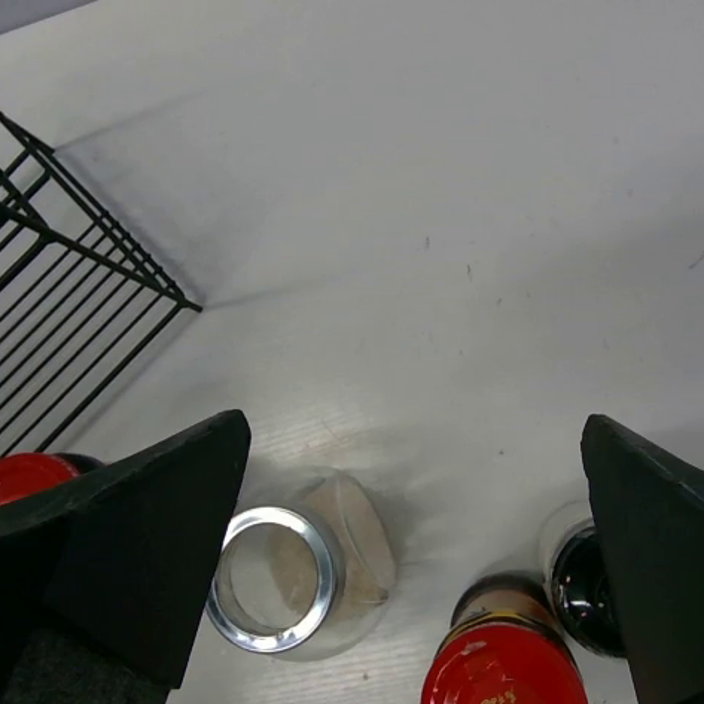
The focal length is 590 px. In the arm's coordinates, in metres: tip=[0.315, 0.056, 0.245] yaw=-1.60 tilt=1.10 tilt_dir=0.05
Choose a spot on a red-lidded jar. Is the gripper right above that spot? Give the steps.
Red-lidded jar: pixel (502, 661)
Spot straight below the gripper: (489, 460)
Error right in the picture ~ 0.014 m
Error up in the picture ~ -0.082 m
Picture right, in the arm's axes = (cos(yaw), sin(yaw)) = (cos(-1.60), sin(-1.60)) = (-0.029, -1.000)
Picture up, in the arm's axes = (-sin(yaw), cos(yaw)) = (1.000, -0.029)
Move = error right * picture right + error up * picture up = 0.014 * (-0.029, -1.000) + (-0.082) * (1.000, -0.029) = (-0.082, -0.012) m
Goal = tip + move = (0.315, 0.056) + (-0.082, -0.012) = (0.233, 0.044) m
Length of the move = sqrt((-0.082)**2 + (-0.012)**2) = 0.083 m
Lined up (within 0.02 m)? 0.083 >= 0.02, so no
